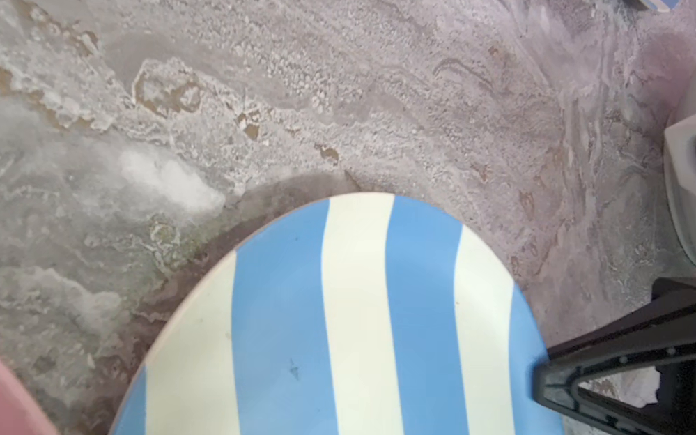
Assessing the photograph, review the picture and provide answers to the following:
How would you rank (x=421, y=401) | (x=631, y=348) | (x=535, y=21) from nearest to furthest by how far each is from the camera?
(x=421, y=401) < (x=631, y=348) < (x=535, y=21)

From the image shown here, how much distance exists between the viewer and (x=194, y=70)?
0.458 feet

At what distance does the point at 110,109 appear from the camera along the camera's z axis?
119 millimetres

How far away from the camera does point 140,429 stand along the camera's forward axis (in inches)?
4.09

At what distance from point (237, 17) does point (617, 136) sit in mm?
300

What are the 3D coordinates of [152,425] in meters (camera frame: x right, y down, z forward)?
(-0.049, 0.049, 0.107)

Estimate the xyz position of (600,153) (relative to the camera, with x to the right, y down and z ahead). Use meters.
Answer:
(0.152, -0.036, 0.343)

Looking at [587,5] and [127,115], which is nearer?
[127,115]

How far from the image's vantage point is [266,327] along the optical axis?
0.446 ft

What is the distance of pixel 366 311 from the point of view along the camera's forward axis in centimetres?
16.5

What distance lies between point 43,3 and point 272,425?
12.6 centimetres

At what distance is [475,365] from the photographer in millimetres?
200

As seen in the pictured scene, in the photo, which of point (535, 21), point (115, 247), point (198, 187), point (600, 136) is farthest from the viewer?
point (600, 136)

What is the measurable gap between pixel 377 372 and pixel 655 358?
0.119 m

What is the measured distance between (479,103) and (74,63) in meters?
0.191

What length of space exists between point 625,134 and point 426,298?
260 millimetres

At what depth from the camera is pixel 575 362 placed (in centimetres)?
21.8

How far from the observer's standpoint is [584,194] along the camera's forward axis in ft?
1.049

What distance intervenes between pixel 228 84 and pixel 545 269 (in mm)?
200

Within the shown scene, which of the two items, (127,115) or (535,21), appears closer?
(127,115)

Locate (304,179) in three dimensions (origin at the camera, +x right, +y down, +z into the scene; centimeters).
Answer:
(-1.6, -1.2, 16.5)

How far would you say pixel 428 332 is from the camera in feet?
0.608
